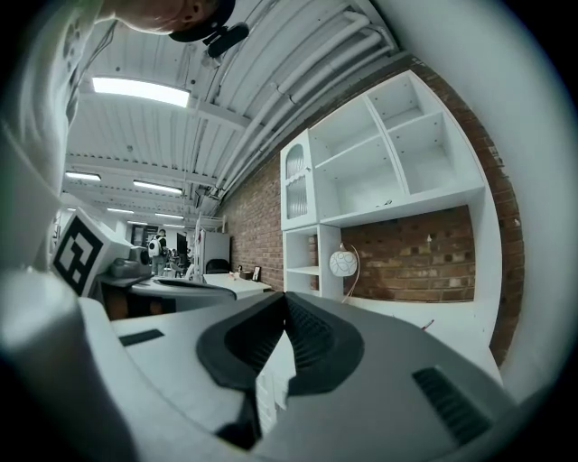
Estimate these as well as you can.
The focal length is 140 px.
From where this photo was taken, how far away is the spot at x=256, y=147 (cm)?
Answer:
169.9 cm.
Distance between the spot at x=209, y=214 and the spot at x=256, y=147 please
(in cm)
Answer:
365.8 cm.
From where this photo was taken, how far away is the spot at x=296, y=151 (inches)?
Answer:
33.9 in.
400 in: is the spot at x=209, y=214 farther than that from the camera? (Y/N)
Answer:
N.
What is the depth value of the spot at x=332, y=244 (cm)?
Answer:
73.3 cm.
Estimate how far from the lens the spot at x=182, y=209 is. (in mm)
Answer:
4026 mm.
